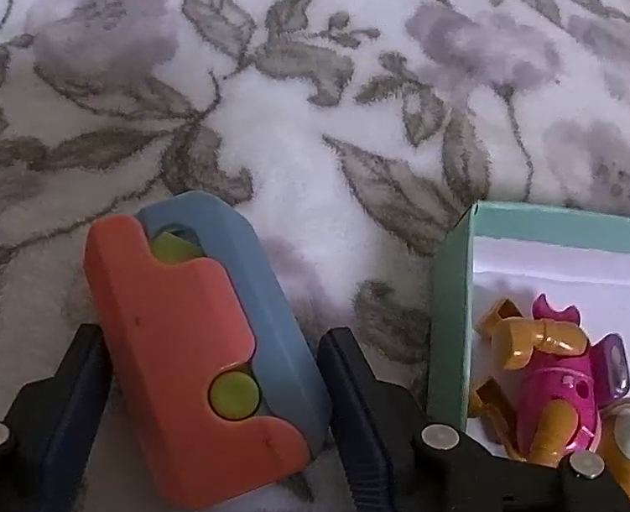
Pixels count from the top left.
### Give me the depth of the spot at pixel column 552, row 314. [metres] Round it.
0.13 metres

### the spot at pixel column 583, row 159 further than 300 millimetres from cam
No

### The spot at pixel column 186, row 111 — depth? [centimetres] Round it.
16 centimetres

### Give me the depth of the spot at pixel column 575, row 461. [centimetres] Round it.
8 centimetres

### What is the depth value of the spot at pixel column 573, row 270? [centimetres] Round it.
15 centimetres

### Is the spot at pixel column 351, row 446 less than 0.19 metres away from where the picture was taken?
Yes

